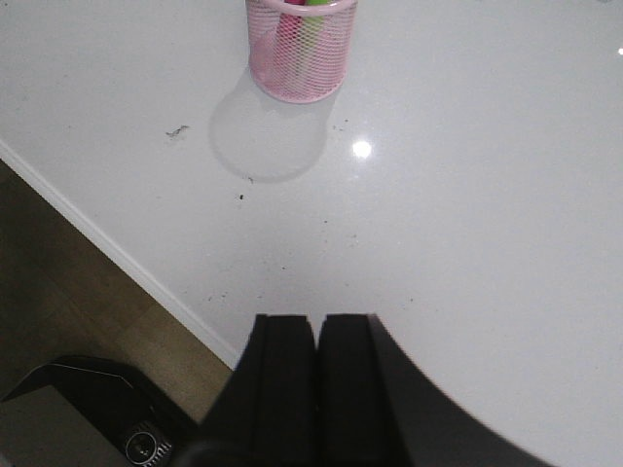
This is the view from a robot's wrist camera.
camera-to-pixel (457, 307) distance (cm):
33.6
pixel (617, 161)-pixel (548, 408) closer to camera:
pixel (548, 408)
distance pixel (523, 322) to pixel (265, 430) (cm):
30.3
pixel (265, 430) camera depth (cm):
7.7
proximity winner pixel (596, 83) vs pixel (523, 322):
pixel (523, 322)
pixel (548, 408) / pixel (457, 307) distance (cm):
8.3
